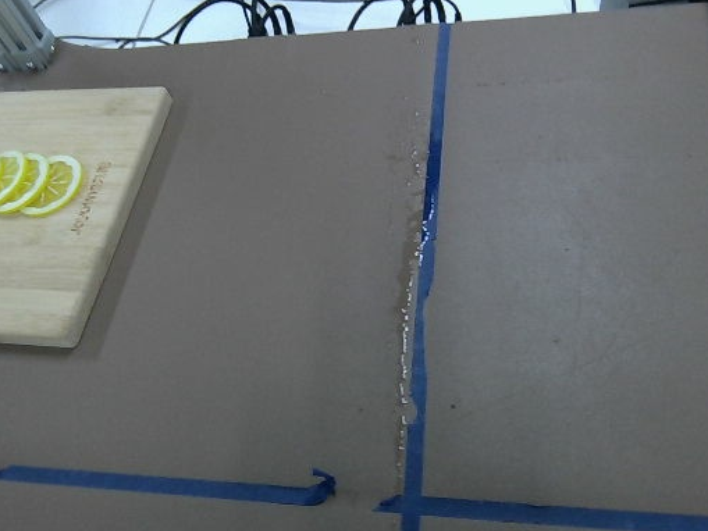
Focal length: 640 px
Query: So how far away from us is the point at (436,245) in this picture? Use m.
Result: 0.440 m
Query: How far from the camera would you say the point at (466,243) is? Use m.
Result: 0.437 m
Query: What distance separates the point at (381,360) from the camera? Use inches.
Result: 15.8 in
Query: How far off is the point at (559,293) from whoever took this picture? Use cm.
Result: 40.5 cm
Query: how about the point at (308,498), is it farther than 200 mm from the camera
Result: yes
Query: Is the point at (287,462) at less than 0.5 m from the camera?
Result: yes
